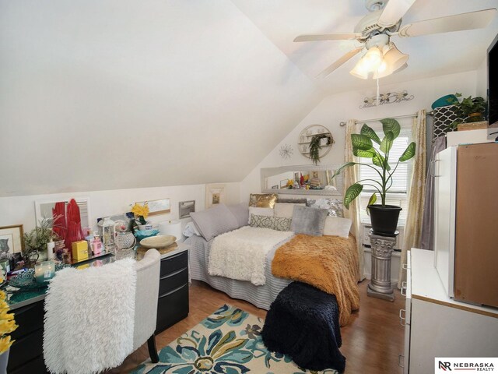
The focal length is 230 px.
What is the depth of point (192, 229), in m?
3.047
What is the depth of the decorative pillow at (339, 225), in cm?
296.5
